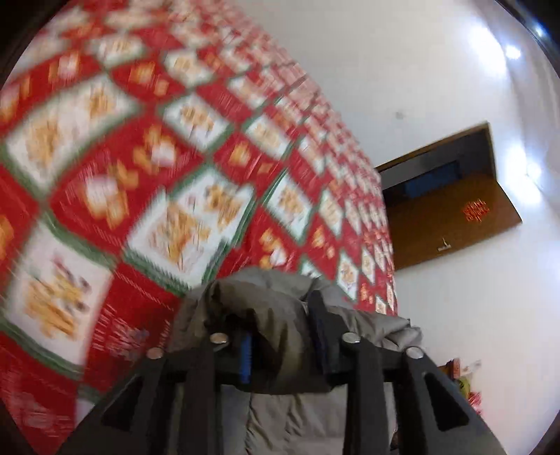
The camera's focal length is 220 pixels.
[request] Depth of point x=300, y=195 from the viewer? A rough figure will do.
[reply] Approx. 34 centimetres.
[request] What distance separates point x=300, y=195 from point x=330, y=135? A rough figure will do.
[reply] Approx. 45 centimetres.
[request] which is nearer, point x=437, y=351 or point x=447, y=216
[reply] Point x=437, y=351.
